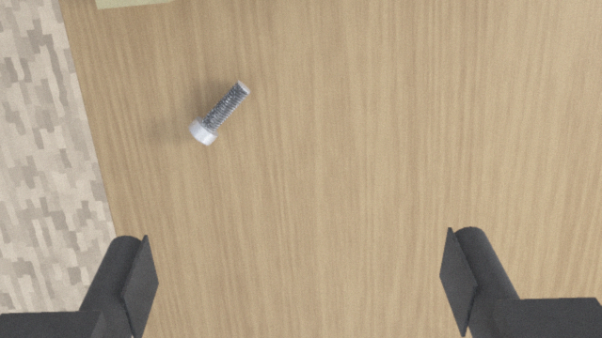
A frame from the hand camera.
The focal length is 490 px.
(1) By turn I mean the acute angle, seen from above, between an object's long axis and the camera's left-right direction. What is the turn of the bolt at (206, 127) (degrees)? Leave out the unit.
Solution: 46
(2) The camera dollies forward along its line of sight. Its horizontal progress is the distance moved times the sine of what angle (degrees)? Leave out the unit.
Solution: 22
